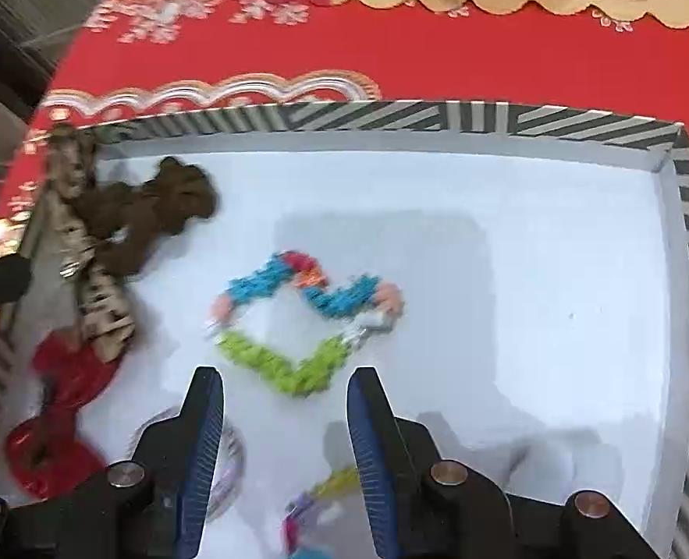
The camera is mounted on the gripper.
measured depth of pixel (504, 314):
7 inches.
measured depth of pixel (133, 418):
8 inches.
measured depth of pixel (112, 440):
8 inches.
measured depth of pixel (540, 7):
9 inches.
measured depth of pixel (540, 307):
7 inches.
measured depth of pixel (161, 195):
9 inches.
